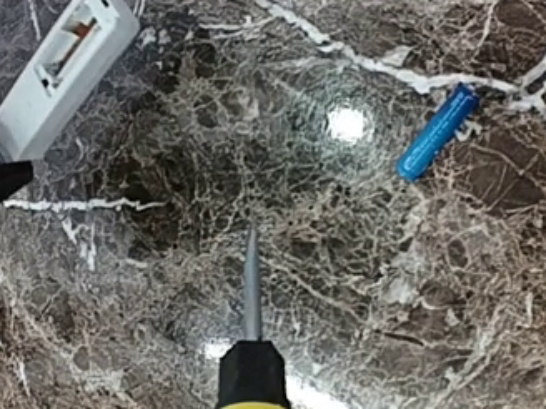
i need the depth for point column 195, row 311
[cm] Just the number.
28.4

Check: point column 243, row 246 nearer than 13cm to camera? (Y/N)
N.

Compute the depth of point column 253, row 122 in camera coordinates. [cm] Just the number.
26.8

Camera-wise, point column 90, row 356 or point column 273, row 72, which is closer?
point column 273, row 72

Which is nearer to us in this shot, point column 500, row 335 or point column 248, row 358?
point column 248, row 358

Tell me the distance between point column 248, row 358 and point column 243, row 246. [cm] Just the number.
16.2

